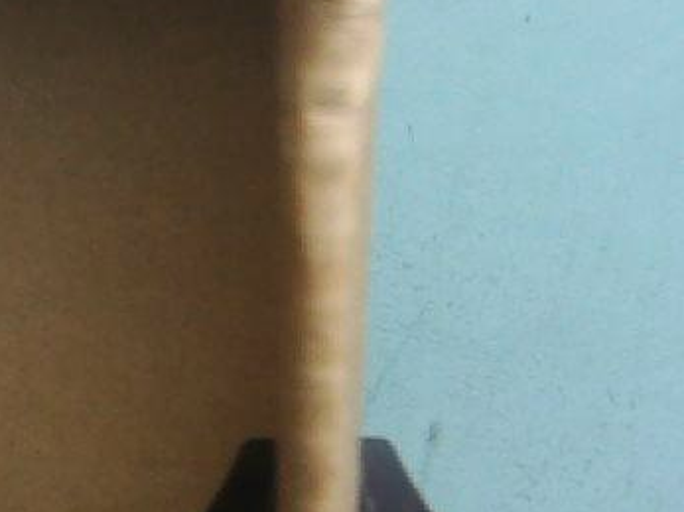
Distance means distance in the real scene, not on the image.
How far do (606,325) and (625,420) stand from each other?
4.3 cm

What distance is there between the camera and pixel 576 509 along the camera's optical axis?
421 millimetres

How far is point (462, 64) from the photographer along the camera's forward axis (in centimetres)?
48.0

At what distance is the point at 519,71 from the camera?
1.581ft

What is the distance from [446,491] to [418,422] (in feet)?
0.102

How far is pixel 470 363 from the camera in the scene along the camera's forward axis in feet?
1.429

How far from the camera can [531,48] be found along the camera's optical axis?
0.486 metres

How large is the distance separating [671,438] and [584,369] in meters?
0.047

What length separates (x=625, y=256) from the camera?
459mm

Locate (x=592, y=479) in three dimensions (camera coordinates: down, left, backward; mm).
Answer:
(96, -108, -426)

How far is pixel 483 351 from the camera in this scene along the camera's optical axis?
0.438 m

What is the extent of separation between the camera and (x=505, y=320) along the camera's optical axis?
0.444 metres

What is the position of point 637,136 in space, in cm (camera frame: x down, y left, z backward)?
(-5.8, -14.3, -47.8)

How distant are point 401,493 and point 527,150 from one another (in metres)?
0.385

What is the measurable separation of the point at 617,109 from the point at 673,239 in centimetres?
6.9

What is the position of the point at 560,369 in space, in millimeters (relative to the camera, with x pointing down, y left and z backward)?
(51, -97, -439)

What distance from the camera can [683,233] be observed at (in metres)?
0.465
